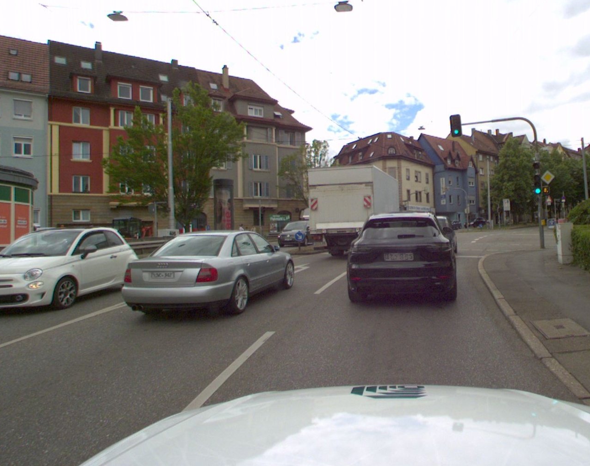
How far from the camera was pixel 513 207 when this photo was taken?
58314 millimetres

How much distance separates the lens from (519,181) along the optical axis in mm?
56502

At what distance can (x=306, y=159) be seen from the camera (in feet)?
170

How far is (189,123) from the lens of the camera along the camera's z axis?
2868cm

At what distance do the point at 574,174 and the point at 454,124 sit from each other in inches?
2520

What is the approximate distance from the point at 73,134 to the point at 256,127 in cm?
1810

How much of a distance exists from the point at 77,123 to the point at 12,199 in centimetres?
3185

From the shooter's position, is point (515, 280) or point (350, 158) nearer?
point (515, 280)

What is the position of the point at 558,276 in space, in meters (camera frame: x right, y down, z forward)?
(5.67, 0.93, 8.79)

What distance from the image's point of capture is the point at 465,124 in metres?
20.0

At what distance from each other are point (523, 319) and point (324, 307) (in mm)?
3354

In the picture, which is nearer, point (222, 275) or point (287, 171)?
point (222, 275)

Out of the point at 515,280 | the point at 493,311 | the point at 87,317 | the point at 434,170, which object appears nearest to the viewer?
the point at 493,311

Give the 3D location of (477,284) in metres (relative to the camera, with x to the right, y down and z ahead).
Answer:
(4.03, 1.13, 9.33)

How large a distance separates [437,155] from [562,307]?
72112 mm

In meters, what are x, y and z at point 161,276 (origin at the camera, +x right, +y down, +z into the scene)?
(-1.88, 0.62, 7.22)

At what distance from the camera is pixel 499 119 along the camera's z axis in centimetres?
1837

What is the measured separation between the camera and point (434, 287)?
717 cm

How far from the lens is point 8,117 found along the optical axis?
1781 inches

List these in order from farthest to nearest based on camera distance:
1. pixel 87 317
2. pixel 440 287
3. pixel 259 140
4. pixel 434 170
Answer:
pixel 434 170
pixel 259 140
pixel 87 317
pixel 440 287

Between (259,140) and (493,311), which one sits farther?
(259,140)

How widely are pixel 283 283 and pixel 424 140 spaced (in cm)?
7135

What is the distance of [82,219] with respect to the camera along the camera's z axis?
48.2 m
